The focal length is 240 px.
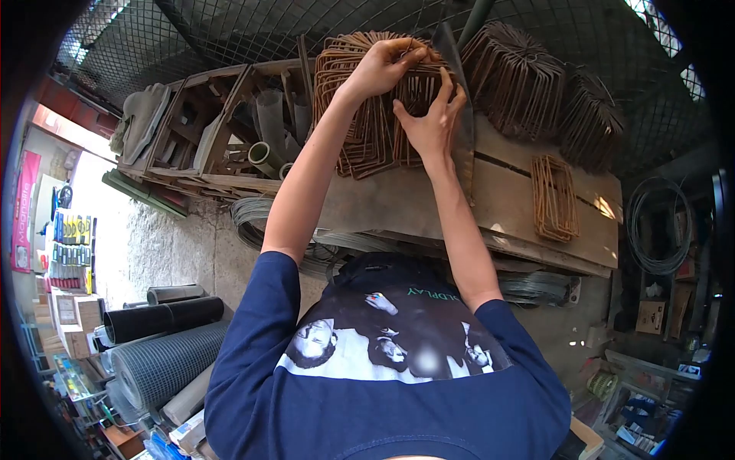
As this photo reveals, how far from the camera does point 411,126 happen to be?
33.1cm

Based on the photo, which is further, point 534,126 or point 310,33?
point 310,33

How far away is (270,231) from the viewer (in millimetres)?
294

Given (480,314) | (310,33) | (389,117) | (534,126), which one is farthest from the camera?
(310,33)

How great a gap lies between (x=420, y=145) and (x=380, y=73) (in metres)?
0.125

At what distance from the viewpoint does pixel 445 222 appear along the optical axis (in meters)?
0.359

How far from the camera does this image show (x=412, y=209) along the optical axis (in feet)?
1.536

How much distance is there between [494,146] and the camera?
1.654 ft

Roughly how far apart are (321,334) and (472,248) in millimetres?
253

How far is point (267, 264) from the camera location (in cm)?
26.4

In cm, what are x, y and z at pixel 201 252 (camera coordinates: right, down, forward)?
(-136.6, 18.6, 155.1)

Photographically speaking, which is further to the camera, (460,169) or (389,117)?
(460,169)

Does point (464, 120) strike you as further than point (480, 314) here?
Yes

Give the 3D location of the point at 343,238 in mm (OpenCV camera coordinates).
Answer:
(-91, 33, 830)

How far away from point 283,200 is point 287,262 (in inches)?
3.13

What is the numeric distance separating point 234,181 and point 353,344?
0.758 metres

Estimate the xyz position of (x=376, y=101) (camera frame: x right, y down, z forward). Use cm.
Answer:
(1.2, -22.5, 37.1)

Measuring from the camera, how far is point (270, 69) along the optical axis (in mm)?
807

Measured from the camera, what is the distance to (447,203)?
1.116 feet

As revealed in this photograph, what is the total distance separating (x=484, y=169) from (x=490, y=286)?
0.941 ft

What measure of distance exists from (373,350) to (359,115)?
40.0 centimetres

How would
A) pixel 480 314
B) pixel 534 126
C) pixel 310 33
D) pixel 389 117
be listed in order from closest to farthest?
pixel 480 314
pixel 389 117
pixel 534 126
pixel 310 33

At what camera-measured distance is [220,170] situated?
851 mm
